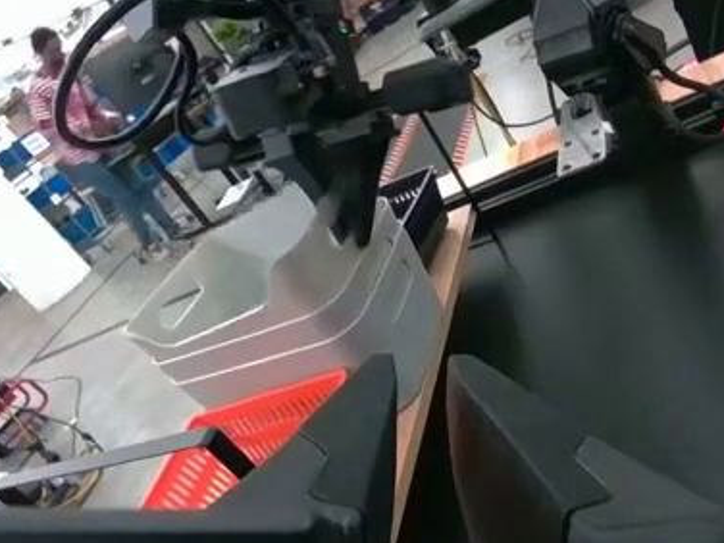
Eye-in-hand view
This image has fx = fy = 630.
Give me the direct distance from pixel (x=108, y=495) to pixel (x=493, y=457).
A: 618.6 cm
B: 286.6 cm
B
how far away is pixel (x=721, y=253) from the camera in this shot
A: 44.1 cm
B: 116.7 cm
C: 27.1 cm
D: 71.7 cm
A
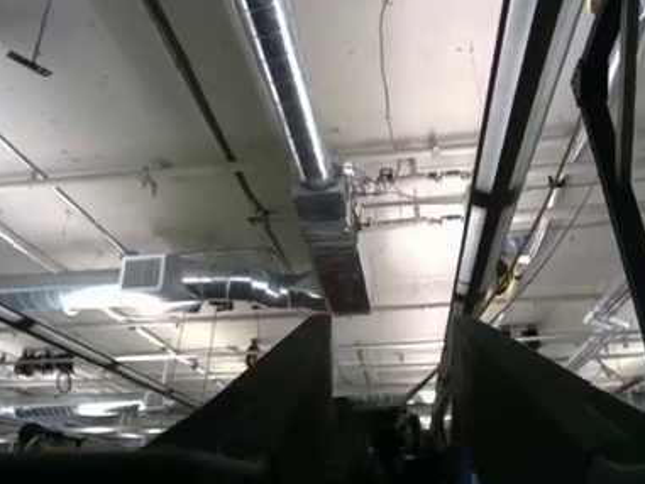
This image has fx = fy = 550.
Give me the direct distance from pixel (x=356, y=190) to pixel (x=515, y=33).
A: 309.2 cm
B: 189.0 cm
B
how far away is pixel (x=330, y=119) from the camera in this shot
A: 286.6 cm
B: 70.0 cm
C: 141.6 cm
A
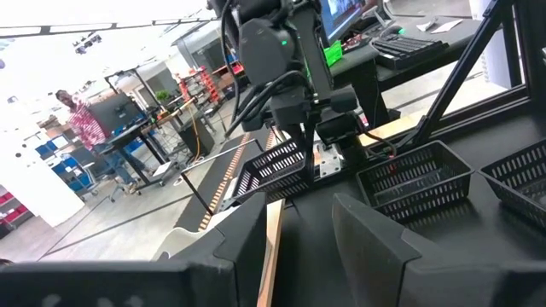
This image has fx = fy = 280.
Give me the direct distance from pixel (x=318, y=281) to pixel (x=513, y=179).
A: 31.2 cm
B: 20.3 cm
C: 8.5 cm
D: 13.2 cm
A
how far away is pixel (x=318, y=281) from the camera in this shot
A: 42.1 cm
B: 89.5 cm
A
